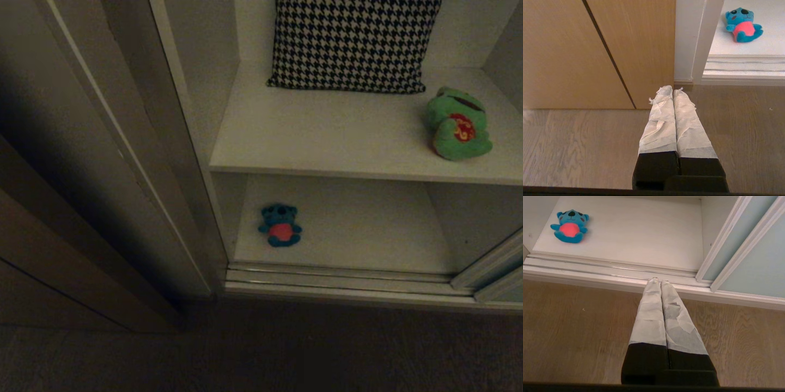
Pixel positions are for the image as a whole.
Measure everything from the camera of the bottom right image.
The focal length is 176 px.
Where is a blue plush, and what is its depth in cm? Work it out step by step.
Position in the image: (571, 226)
Edge pixels: (564, 241), (575, 210)
Span in pixels = √((575 - 564)² + (241 - 210)²) = 33 px
True span ≈ 14.4 cm
Distance from the camera = focal length · true span / span in pixels = 176 · 14.4 / 33 = 76.8 cm
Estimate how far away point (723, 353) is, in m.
0.668
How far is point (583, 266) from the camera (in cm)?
73.0
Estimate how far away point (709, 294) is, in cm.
71.4
